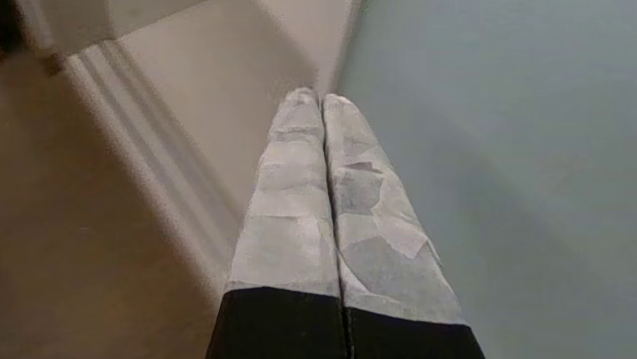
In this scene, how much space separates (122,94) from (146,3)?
183 millimetres

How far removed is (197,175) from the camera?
92.7cm

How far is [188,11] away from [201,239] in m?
0.488

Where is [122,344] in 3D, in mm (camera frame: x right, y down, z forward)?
(-316, 263, 856)

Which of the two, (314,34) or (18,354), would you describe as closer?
(314,34)

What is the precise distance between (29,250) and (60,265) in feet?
0.200

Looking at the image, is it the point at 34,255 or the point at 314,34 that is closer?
the point at 314,34

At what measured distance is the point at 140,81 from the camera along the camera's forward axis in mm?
991

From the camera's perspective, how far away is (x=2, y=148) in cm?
96.1

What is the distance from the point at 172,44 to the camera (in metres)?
1.031

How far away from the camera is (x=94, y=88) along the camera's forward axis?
3.197 feet

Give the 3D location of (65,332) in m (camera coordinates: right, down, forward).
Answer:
(-0.406, 0.245, 0.846)

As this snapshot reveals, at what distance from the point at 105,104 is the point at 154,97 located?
91 millimetres

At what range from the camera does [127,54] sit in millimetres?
1009

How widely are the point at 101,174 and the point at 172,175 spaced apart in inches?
6.33

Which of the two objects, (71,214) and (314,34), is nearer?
(314,34)

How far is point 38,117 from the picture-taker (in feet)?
3.291

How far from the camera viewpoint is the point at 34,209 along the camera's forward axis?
92.2 cm

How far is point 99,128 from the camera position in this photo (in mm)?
1017

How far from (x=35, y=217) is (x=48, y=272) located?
0.350 feet

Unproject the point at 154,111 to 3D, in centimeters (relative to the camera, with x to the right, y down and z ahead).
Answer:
(-30.6, -12.6, 97.0)
